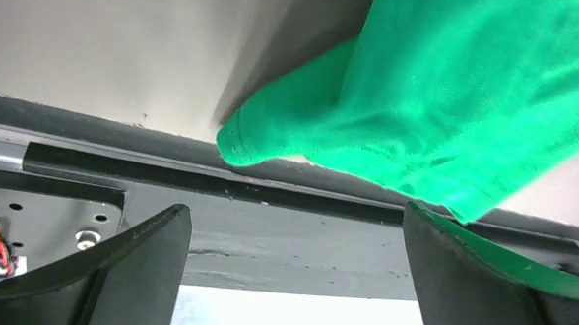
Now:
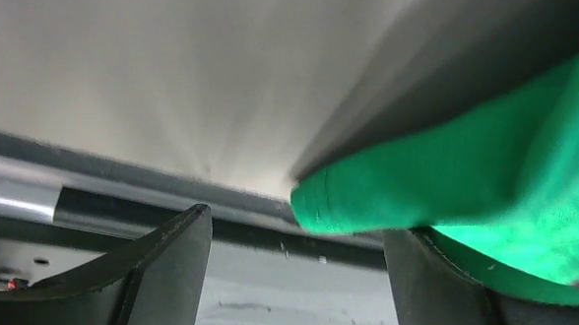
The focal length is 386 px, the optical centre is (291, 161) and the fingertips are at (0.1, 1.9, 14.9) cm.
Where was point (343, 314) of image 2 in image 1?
[295, 259]
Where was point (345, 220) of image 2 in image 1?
[252, 150]
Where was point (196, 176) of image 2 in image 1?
[140, 127]
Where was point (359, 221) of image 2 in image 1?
[263, 150]
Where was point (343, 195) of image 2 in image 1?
[252, 128]
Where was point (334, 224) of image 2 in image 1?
[245, 154]
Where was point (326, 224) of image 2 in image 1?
[240, 155]
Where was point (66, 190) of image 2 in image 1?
[32, 145]
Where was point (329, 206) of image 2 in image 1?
[241, 139]
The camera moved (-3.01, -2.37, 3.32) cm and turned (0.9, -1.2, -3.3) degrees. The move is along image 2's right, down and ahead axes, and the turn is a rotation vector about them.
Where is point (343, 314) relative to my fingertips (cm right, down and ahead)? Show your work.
Match in image 1: (295, 259)
Lens distortion: small
With the camera's turn undone = (295, 259) rotated by (-0.9, 1.2, 3.3) degrees = (297, 266)
Parallax in y = 266 - 314 = -48 px
Pixels from centre = 266 - 161 = 105 px
Depth = (focal length · move down - pixels from centre · move ahead) / parallax = (386 · (-2.37) - 105 · 3.32) / (-48) = (-914.82 - 348.6) / (-48) = -1263.42 / (-48) = 26.3 cm
Right of the camera = (x - centre x) · depth / focal length = (343 - 291) · 26.3 / 386 = 3.5 cm
Down from the camera = (y - centre y) · depth / focal length = (314 - 161) · 26.3 / 386 = 10.4 cm
From the fingertips = (right, down, depth) - fingertips = (3.5, 10.4, 26.3) - (0.1, 1.9, 14.9) = (3.4, 8.5, 11.4) cm
Would the fingertips close on that exact spot? no
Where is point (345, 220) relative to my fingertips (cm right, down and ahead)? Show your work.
Match in image 1: (252, 150)
Lens distortion: small
With the camera's turn undone = (252, 150) rotated by (-0.9, 1.2, 3.3) degrees = (261, 154)
Parallax in x = 261 - 345 = -84 px
Pixels from centre = 261 - 291 = -30 px
Depth = (focal length · move right - pixels from centre · move ahead) / parallax = (386 · (-3.01) - (-30) · 3.32) / (-84) = (-1161.86 - (-99.6)) / (-84) = -1062.26 / (-84) = 12.6 cm
Right of the camera = (x - centre x) · depth / focal length = (345 - 291) · 12.6 / 386 = 1.8 cm
Down from the camera = (y - centre y) · depth / focal length = (220 - 161) · 12.6 / 386 = 1.9 cm
From the fingertips = (right, down, depth) - fingertips = (1.8, 1.9, 12.6) - (0.1, 1.9, 14.9) = (1.7, 0.0, -2.3) cm
Would the fingertips close on that exact spot? maybe
